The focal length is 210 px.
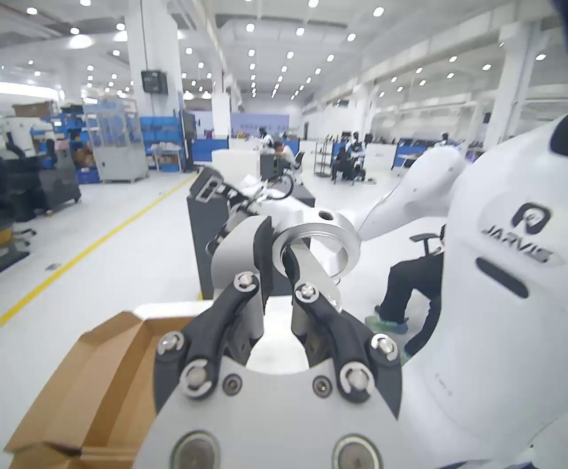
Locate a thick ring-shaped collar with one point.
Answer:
(341, 240)

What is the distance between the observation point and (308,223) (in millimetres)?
116

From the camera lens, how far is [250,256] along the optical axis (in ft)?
0.326

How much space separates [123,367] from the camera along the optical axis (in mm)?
481

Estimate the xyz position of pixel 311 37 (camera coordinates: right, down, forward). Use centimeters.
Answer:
(104.6, -611.3, 616.1)

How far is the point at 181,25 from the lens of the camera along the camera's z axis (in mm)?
5495

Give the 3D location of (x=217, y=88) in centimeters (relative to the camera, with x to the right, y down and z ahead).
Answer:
(-196.5, -490.3, 678.4)

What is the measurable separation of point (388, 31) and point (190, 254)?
8011mm

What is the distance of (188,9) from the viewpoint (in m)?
4.950

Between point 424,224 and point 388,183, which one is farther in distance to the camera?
point 388,183

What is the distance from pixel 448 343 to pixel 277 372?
1.262 ft

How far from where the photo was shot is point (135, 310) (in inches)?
27.86

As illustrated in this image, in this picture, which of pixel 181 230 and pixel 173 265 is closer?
pixel 173 265

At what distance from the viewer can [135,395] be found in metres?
0.470

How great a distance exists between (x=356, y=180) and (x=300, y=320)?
6.758 m

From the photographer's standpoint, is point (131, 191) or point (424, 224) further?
point (131, 191)

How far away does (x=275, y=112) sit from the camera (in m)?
7.334

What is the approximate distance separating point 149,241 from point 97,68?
6.633 metres
